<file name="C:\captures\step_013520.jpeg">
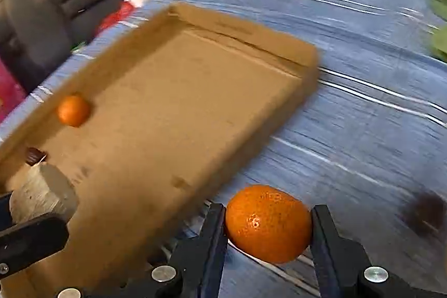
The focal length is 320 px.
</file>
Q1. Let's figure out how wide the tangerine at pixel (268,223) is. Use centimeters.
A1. 3.2 cm

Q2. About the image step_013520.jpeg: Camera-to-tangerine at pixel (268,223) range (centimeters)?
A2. 10.3 cm

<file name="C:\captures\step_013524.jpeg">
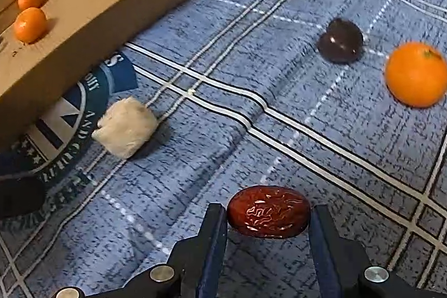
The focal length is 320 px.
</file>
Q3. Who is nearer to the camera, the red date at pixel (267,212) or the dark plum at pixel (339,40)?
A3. the red date

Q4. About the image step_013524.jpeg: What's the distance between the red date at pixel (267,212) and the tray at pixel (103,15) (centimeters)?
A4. 16.0 cm

